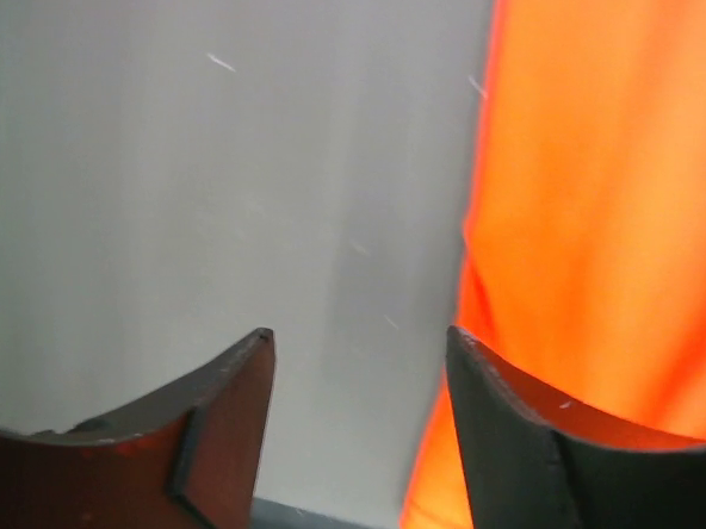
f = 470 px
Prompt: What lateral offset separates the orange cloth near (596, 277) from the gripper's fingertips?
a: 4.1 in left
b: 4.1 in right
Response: b

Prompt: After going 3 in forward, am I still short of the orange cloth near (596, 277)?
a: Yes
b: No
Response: b

